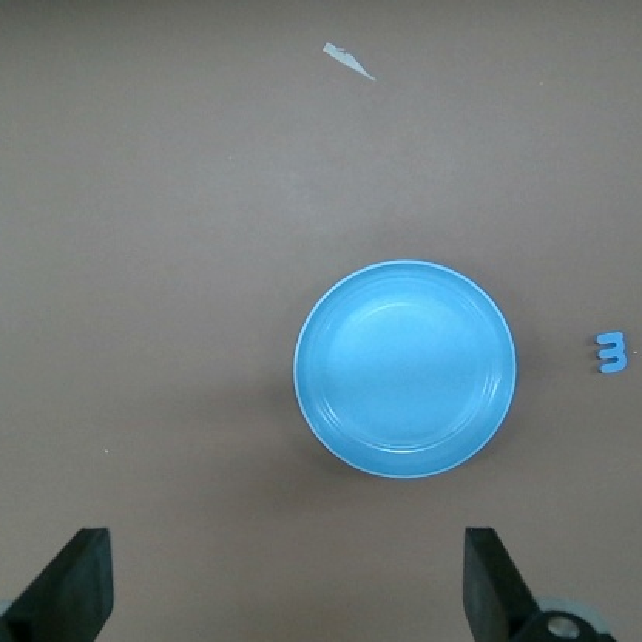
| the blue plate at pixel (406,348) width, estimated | 19.7 cm |
